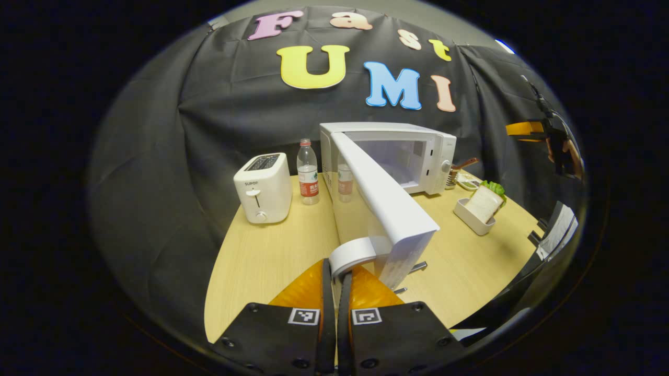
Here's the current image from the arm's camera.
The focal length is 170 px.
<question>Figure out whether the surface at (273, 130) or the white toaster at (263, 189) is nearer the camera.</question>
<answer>the white toaster at (263, 189)</answer>
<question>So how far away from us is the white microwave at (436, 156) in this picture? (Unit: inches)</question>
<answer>19.8 in</answer>
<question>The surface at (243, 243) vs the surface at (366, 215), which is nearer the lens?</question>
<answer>the surface at (366, 215)</answer>
